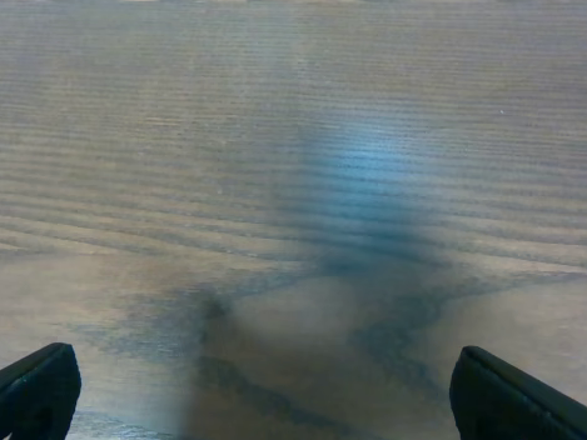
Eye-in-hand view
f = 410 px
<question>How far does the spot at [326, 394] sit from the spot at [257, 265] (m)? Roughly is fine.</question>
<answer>0.06 m</answer>
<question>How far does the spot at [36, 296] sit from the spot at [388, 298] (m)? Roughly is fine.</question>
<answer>0.16 m</answer>
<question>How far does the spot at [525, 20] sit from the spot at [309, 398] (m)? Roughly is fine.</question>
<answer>0.25 m</answer>
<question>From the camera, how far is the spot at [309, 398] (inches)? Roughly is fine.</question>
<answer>6 in</answer>
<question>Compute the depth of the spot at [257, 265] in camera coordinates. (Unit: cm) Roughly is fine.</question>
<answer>19 cm</answer>
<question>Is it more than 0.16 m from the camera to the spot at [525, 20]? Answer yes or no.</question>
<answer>yes</answer>
